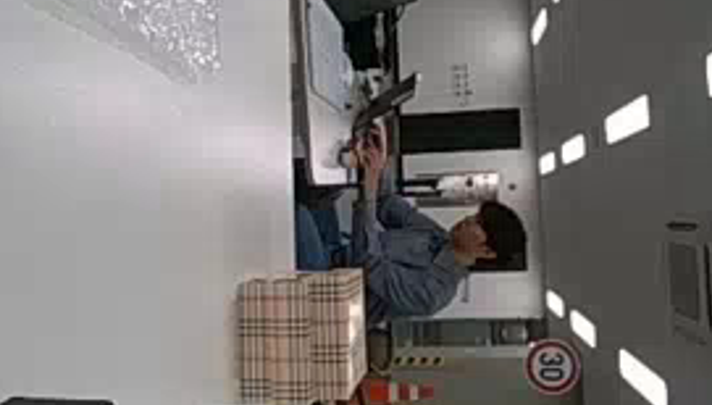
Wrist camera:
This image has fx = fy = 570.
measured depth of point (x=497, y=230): 1.97 m
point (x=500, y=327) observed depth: 10.51 m
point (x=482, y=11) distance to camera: 10.48 m
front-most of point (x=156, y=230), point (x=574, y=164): point (x=156, y=230)
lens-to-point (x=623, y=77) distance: 5.29 m
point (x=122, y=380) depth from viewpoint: 0.33 m
